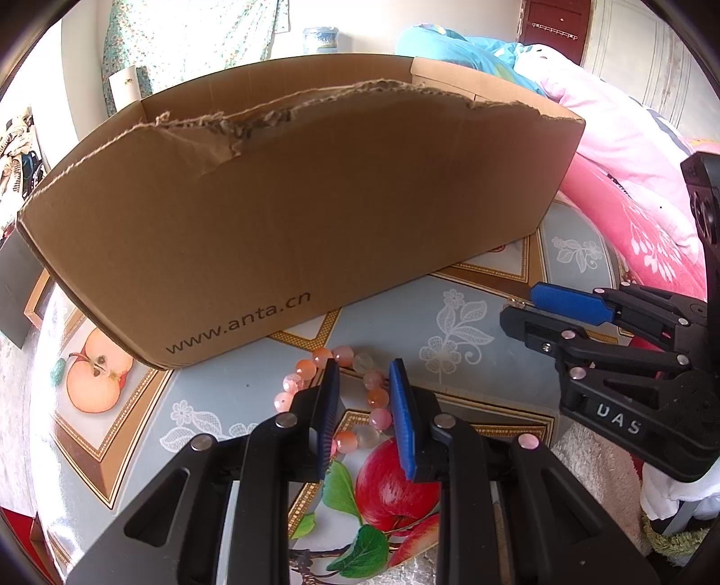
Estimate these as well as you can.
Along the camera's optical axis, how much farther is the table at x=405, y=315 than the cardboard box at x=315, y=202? 6.2 cm.
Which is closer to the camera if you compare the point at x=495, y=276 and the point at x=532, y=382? The point at x=532, y=382.
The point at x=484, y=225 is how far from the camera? 15.0 cm.
